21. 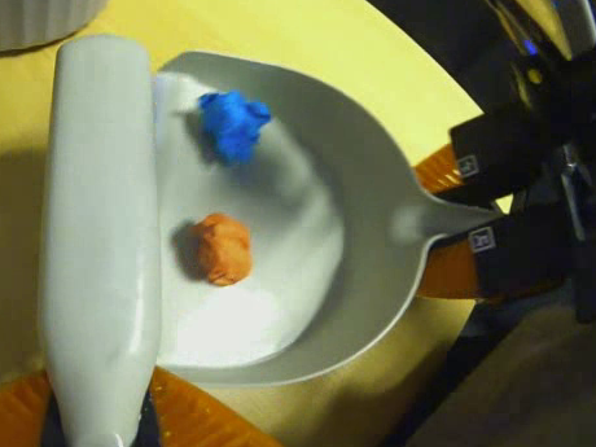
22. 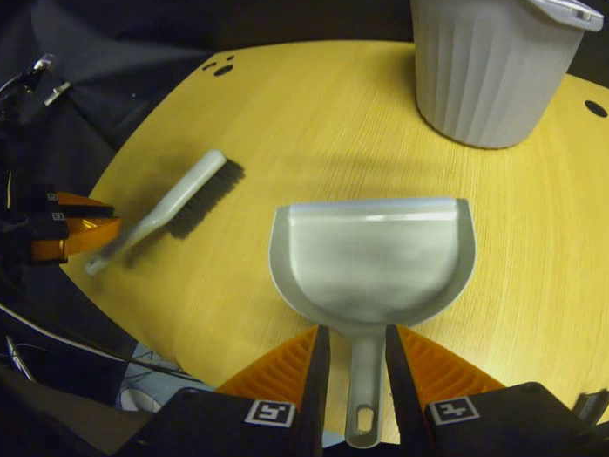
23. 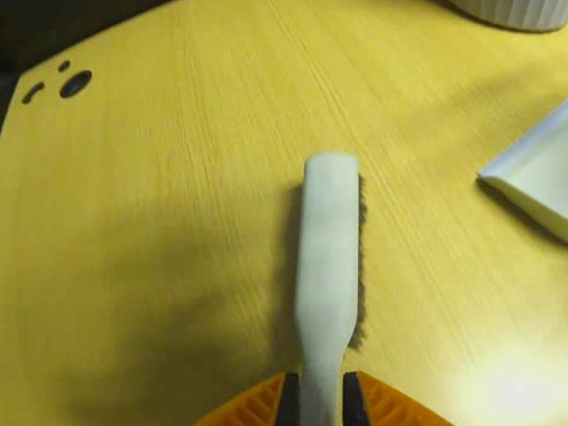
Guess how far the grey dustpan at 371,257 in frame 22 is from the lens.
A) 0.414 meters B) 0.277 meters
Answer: B)
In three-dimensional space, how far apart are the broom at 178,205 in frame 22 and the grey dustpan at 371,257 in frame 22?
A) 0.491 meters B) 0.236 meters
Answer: B)
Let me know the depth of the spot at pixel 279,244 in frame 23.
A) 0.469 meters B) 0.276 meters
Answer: B)
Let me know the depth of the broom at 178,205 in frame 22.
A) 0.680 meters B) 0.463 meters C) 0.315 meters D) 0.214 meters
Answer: C)
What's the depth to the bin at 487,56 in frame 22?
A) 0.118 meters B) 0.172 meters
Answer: B)
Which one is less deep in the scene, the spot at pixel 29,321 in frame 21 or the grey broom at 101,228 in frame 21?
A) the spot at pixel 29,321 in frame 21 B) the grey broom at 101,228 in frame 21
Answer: B)
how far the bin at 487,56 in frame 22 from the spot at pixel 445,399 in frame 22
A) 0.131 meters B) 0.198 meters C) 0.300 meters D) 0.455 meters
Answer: C)
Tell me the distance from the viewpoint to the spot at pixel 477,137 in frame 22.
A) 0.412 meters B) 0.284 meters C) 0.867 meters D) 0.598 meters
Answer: B)
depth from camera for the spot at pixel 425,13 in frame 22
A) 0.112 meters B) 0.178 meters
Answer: B)
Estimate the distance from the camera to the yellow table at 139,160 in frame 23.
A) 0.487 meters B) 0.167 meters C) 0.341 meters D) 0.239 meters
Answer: C)
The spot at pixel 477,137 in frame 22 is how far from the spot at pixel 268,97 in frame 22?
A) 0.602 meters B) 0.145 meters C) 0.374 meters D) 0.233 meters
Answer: C)
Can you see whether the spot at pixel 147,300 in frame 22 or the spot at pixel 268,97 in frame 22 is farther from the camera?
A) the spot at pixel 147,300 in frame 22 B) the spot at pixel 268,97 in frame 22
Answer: B)
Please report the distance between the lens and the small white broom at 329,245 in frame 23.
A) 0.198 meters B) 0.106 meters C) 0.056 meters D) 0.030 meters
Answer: A)
